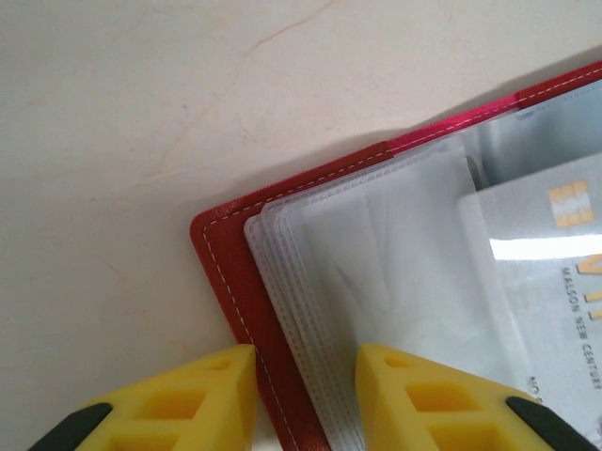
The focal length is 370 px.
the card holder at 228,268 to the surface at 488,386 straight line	0.06 m
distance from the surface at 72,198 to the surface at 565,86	0.14 m
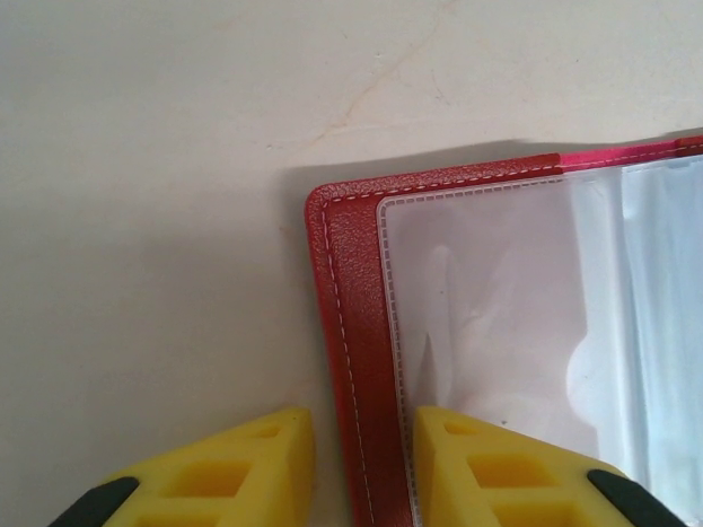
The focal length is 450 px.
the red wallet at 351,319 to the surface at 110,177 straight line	0.05 m
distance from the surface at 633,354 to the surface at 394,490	0.07 m
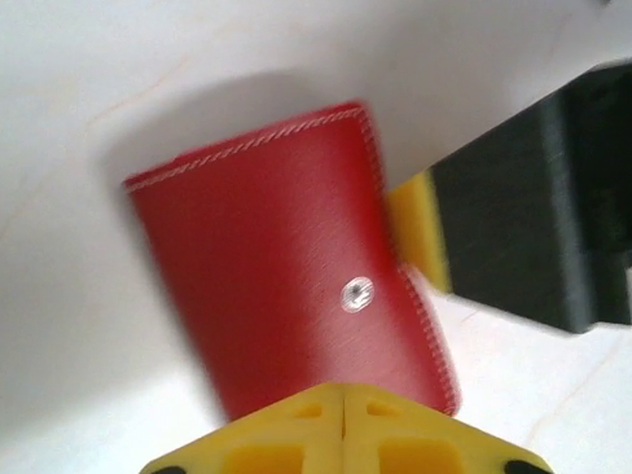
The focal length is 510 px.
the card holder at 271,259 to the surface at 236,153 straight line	0.03 m
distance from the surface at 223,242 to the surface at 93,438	0.06 m
